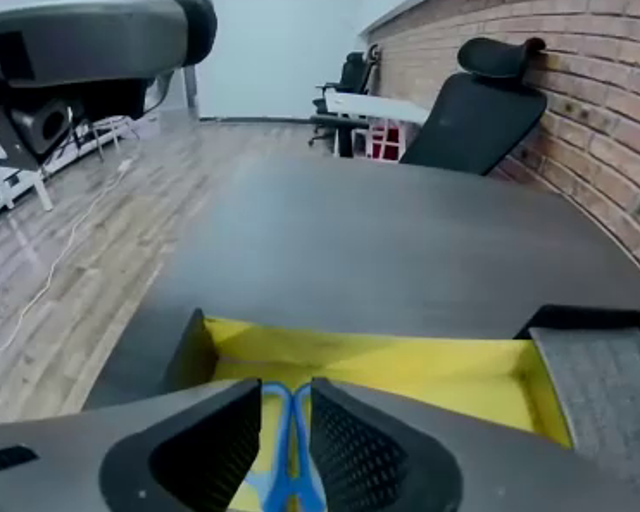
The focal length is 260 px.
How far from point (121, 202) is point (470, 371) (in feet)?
7.71

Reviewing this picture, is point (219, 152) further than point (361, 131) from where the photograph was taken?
Yes

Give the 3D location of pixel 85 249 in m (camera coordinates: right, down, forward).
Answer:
(-1.492, -0.039, 1.286)

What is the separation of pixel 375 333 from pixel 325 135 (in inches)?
131.64

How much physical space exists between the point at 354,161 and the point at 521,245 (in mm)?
333

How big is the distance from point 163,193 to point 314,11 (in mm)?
3197

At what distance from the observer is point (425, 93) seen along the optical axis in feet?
4.64

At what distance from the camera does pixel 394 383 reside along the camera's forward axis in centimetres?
16.3

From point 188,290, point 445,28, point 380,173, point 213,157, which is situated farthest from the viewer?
point 213,157

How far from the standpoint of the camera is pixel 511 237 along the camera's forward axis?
349mm

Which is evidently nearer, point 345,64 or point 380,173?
point 380,173

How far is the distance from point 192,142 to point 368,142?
2.70 metres

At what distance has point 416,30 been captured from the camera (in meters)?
1.45

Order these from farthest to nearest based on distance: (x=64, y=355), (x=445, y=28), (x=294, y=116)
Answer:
(x=294, y=116), (x=445, y=28), (x=64, y=355)

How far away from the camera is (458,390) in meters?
0.16

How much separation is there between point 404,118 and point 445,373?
1.18m

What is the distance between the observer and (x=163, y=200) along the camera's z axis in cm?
177.4

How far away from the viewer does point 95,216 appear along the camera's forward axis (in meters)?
1.56

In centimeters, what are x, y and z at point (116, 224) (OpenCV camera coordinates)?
(-141.6, -21.7, 149.9)

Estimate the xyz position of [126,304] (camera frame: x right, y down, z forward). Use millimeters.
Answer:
(-910, 237, 1034)

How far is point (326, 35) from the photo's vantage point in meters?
2.95

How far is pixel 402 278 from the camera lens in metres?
0.26
